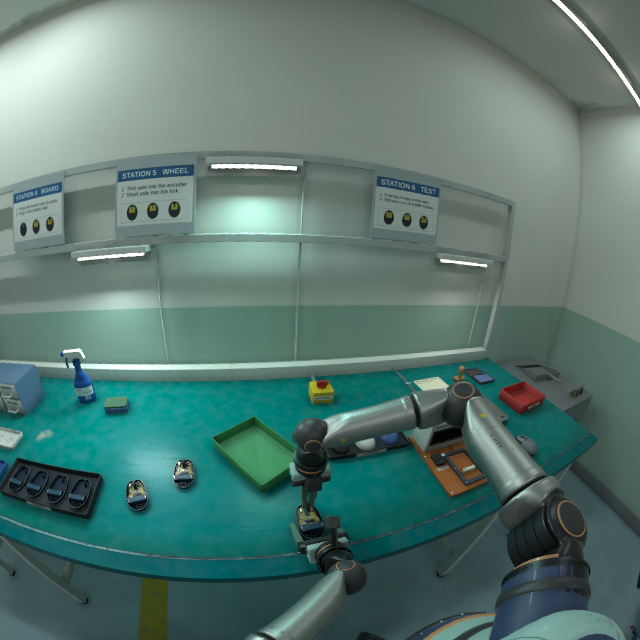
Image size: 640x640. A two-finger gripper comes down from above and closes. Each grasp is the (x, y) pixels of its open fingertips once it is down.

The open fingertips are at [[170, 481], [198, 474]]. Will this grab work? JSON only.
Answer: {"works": true}

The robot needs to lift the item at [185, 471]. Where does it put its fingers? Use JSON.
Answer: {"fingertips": [[168, 478], [199, 473]]}

